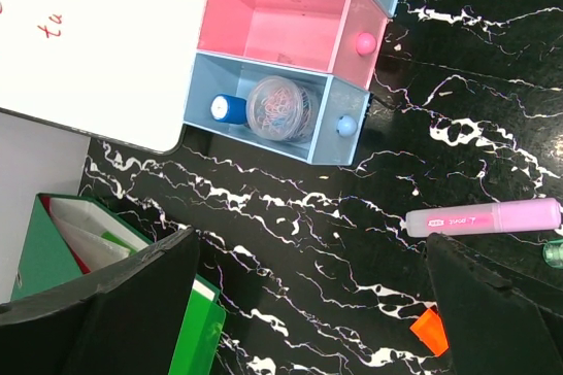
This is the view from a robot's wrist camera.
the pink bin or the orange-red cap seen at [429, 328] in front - The orange-red cap
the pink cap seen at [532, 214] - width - 2 centimeters
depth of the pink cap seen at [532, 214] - 30 centimeters
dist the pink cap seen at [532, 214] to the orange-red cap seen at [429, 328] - 13 centimeters
